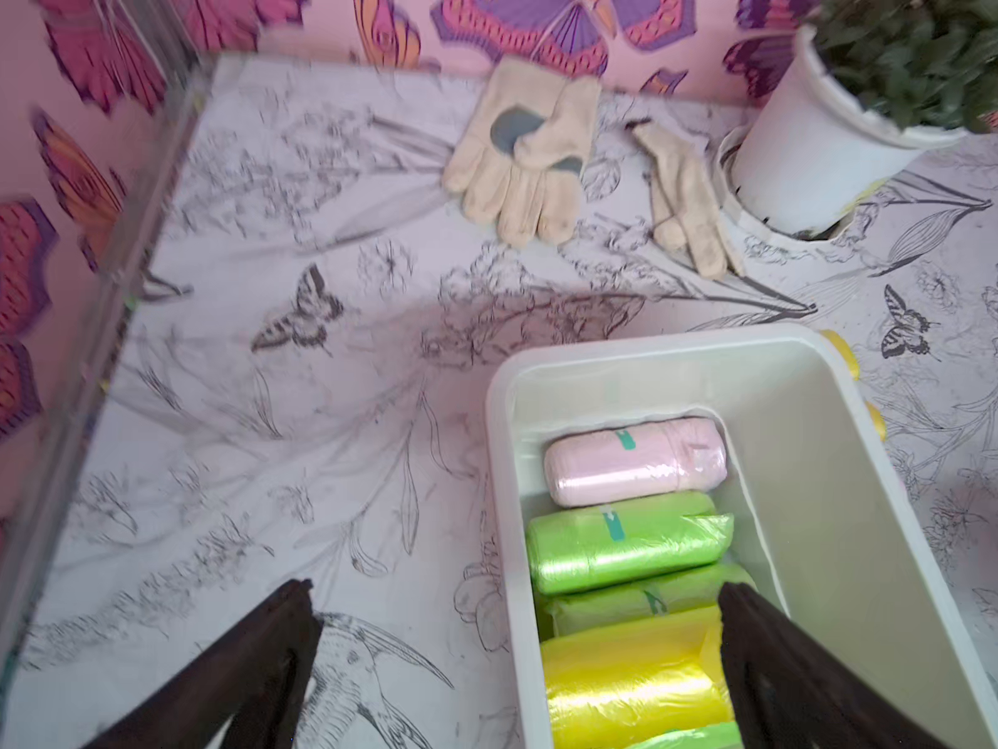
With the green roll at pixel (591,546) and the off-white rectangular plastic storage box at pixel (829,546) compared, the object at the smaller distance from the fingertips is the green roll.
The answer for where the yellow roll at pixel (633,677) is vertically in the image relative to the off-white rectangular plastic storage box at pixel (829,546) is down.
direction to move the yellow roll at pixel (633,677) to reach the off-white rectangular plastic storage box at pixel (829,546), left or right: right
